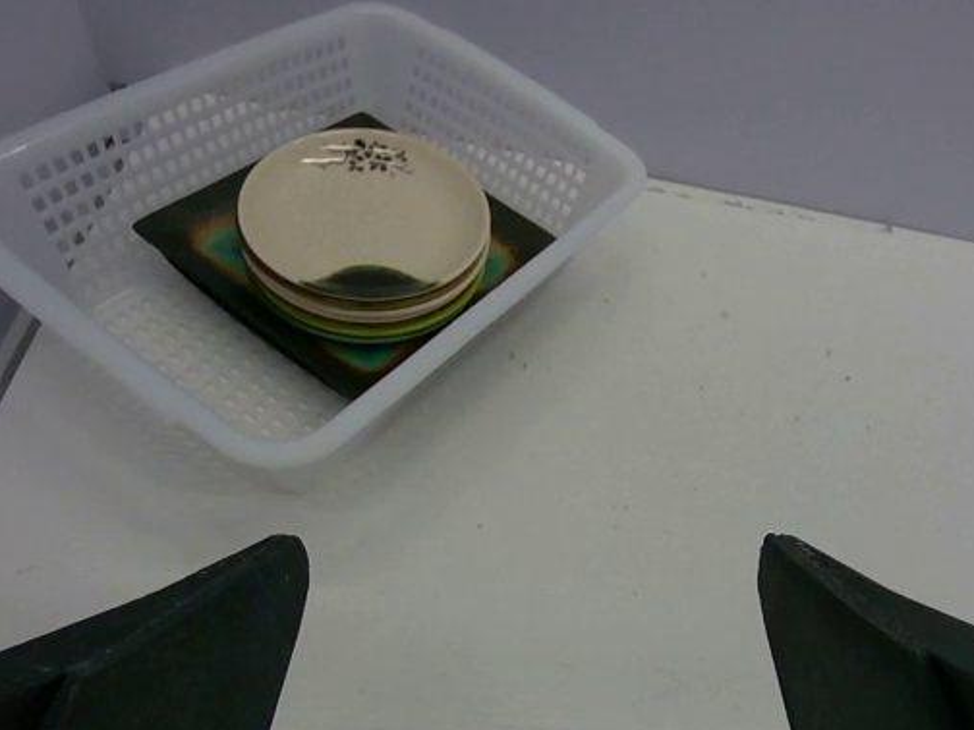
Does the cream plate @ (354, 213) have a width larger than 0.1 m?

yes

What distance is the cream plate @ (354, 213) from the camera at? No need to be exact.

0.47 m

